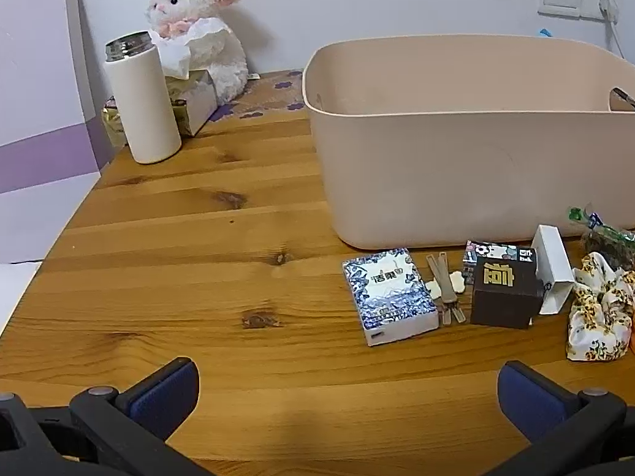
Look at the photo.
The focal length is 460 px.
To reach the plush lamb, the blue-patterned box near <388, 296> would have to move horizontally in the image, toward the left.
Relative to the white box near <551, 268>, the white flask is on the left in the image.
For the green packet to get to the plush lamb, it must be dragged across the image to the left.
Sliding the green packet over to the white flask would move it in the image in this vertical direction: up.
The horizontal direction the floral scrunchie must move in the image to reach the blue-patterned box near <388, 296> is left.
